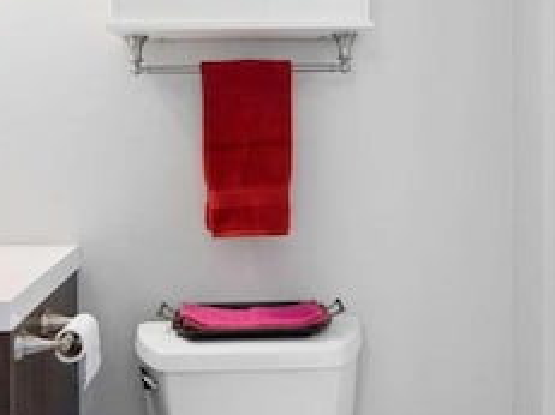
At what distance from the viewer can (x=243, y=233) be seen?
1.93 meters

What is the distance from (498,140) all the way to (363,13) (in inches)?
18.2

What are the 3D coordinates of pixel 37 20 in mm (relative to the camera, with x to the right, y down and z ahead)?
(-540, -421, 1966)

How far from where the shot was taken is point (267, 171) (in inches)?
75.7

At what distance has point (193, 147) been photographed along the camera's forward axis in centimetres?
201

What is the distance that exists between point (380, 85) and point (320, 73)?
0.46ft

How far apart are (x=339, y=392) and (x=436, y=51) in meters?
0.78

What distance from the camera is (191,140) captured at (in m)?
2.01

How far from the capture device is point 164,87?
199cm

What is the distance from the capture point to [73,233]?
202 cm

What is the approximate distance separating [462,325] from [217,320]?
0.59m

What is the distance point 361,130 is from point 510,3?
17.4 inches

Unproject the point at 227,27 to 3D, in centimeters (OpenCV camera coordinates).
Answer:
(-10, -37, 181)

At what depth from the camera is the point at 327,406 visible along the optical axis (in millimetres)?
1839

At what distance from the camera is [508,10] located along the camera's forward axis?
202 cm

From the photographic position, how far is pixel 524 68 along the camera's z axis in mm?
1952

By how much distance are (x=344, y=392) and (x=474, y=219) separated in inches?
20.1

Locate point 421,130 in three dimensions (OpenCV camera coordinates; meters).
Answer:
(0.32, -0.18, 2.04)
